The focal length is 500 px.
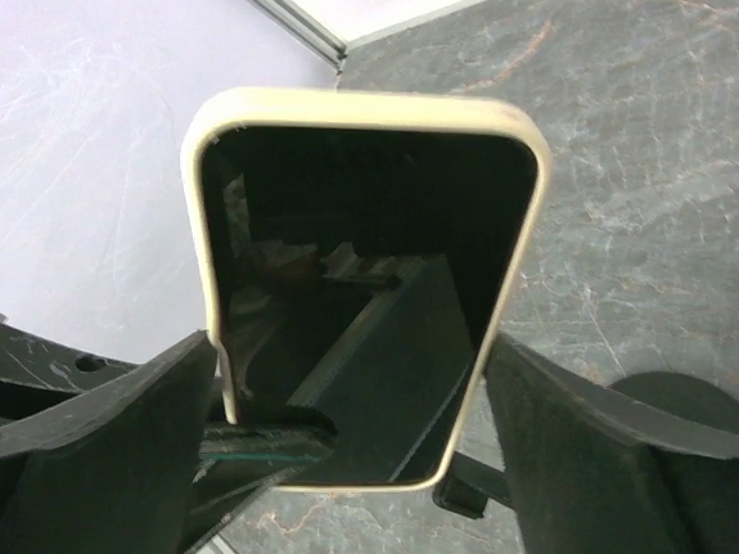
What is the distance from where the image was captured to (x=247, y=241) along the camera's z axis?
0.356 ft

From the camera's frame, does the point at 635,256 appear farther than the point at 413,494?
No

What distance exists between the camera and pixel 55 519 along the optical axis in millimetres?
69

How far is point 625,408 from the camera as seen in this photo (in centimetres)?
9.0

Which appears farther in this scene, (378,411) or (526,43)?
(526,43)

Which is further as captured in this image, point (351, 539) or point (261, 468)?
point (351, 539)

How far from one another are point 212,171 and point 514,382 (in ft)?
0.28

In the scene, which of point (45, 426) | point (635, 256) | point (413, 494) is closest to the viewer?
point (45, 426)

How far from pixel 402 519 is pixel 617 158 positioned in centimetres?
36.1

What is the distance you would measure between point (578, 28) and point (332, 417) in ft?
1.57

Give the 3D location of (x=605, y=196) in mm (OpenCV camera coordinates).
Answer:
(192, -66, 411)

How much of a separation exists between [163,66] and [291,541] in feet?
1.99

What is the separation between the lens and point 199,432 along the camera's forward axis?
0.13 metres

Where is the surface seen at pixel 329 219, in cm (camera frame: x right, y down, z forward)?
(-0.9, -1.2, 10.8)

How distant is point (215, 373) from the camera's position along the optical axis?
146 millimetres

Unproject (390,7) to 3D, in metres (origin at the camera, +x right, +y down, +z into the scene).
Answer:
(0.029, -0.375, 0.692)

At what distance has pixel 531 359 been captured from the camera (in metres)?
0.12

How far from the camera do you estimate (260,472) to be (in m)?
0.17

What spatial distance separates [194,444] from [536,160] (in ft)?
0.35

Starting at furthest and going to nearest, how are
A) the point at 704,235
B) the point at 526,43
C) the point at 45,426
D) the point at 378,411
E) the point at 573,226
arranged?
the point at 526,43, the point at 573,226, the point at 704,235, the point at 378,411, the point at 45,426

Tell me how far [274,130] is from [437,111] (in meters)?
0.03

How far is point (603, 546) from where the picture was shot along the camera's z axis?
0.265 feet

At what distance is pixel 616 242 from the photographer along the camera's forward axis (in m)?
0.39
